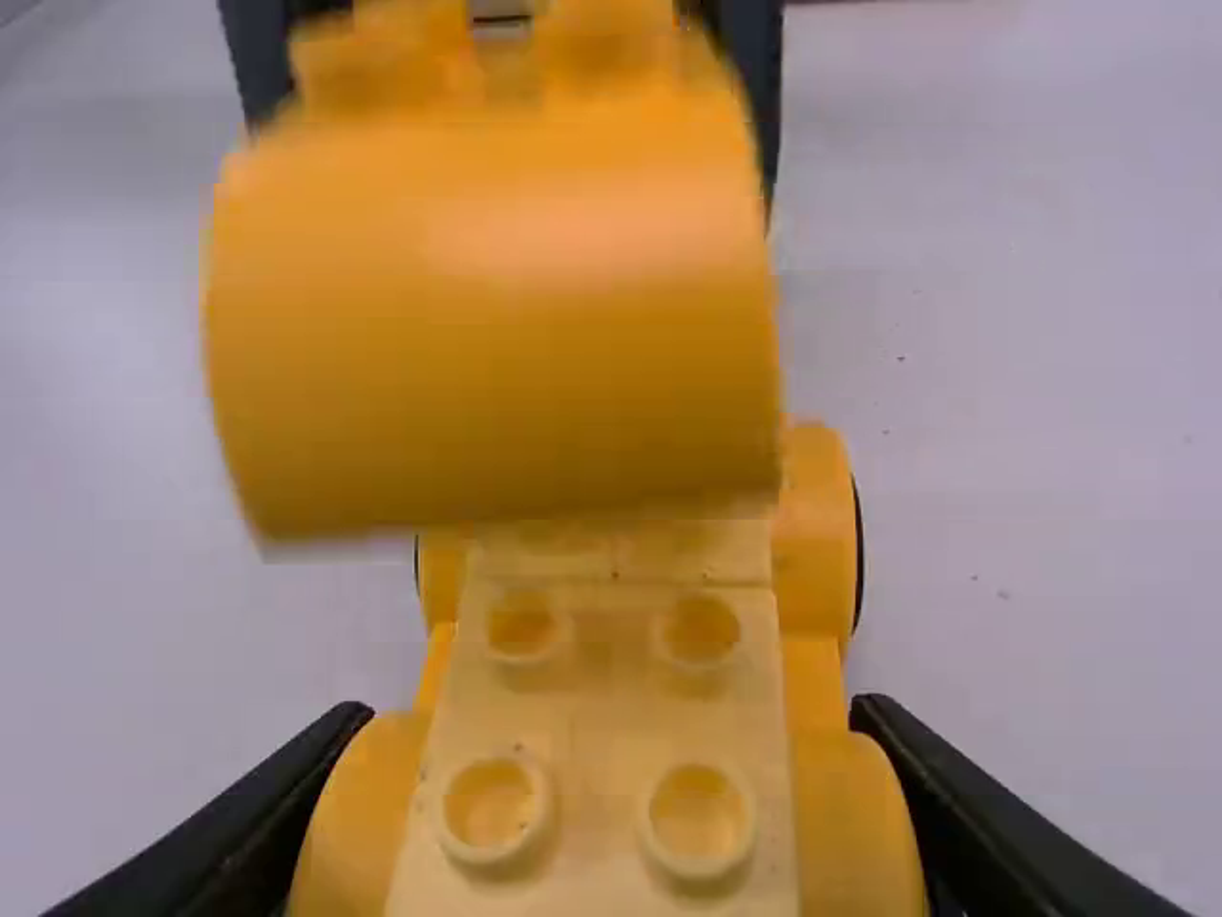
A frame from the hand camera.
Verify: width of the orange-yellow hollow plastic block at column 489, row 291 > 7 centimetres? Format: JSON
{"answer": false}
